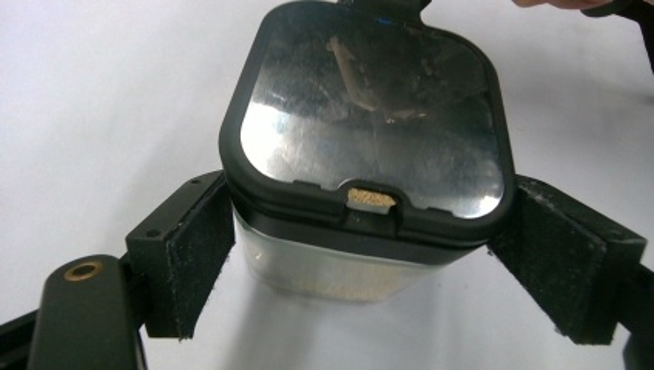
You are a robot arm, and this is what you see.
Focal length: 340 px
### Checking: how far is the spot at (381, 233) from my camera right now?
8.5 cm.

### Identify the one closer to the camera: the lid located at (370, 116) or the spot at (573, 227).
The spot at (573, 227).

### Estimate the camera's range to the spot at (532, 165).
20.2 cm.

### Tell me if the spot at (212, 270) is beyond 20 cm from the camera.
No.

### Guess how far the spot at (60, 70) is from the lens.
18.5 cm.

